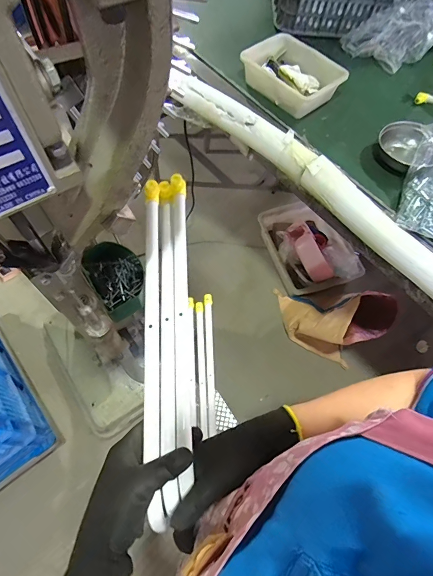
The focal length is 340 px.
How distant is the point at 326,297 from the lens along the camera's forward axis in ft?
5.126

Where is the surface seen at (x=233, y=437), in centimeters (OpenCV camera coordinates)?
(1.8, 16.0, 36.8)

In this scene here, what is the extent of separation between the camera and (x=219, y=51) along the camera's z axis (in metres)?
0.948

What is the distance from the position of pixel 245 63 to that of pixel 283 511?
0.977 metres

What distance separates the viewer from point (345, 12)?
1008mm

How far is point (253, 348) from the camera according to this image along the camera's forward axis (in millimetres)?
1500

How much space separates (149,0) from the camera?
0.178 m

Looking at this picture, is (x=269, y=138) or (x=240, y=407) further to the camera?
(x=240, y=407)

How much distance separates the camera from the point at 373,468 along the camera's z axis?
0.209 metres

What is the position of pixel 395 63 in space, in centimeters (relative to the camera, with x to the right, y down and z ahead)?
(53.4, -66.8, 102.4)

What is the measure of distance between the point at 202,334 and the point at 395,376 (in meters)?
0.555

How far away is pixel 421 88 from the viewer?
1006 mm

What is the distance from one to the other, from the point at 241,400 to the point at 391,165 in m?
1.001

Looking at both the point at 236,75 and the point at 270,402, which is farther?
the point at 270,402

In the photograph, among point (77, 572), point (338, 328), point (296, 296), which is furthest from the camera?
point (296, 296)

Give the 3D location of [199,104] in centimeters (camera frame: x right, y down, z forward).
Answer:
(-4.5, -48.4, 90.8)

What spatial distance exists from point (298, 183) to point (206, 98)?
0.331 metres

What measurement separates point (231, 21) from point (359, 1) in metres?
0.770

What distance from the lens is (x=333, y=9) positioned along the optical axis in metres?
1.004

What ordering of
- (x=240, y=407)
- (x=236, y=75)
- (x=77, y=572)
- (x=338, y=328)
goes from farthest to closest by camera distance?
(x=240, y=407) > (x=338, y=328) > (x=236, y=75) > (x=77, y=572)

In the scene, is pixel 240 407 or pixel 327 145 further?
pixel 240 407

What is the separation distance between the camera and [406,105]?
96.6 centimetres

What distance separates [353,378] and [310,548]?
146.1cm
